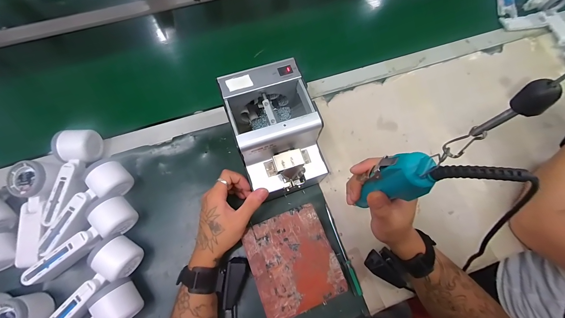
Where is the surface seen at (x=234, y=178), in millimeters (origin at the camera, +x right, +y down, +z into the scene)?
(-77, 31, 399)

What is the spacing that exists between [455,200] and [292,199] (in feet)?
0.99

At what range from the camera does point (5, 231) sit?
1.293ft

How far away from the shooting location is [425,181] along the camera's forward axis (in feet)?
0.71

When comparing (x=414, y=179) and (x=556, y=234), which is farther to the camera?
(x=556, y=234)

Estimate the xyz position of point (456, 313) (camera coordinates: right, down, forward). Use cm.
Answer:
(24.9, 22.0, 35.2)

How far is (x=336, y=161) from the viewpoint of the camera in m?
0.48

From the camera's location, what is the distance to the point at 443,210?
45.3 cm

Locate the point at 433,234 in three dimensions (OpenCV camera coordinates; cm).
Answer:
(26.8, 13.5, 43.8)

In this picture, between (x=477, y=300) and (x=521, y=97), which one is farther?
(x=477, y=300)

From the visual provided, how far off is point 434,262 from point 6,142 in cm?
114.0

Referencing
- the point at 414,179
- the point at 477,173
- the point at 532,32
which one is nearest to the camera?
the point at 477,173

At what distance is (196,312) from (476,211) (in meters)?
0.50

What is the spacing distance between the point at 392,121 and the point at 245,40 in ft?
2.30

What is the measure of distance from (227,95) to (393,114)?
354mm

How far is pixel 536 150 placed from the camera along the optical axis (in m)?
0.49

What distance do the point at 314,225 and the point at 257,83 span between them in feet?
0.79

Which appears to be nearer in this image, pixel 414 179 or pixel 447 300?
pixel 414 179

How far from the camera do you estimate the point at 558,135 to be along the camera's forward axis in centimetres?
49.1

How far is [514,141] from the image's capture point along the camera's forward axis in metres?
0.51

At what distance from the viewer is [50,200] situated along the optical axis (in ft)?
1.31

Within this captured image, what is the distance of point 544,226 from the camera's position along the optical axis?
1.256 ft

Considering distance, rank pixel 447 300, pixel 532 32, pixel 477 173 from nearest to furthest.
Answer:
1. pixel 477 173
2. pixel 447 300
3. pixel 532 32
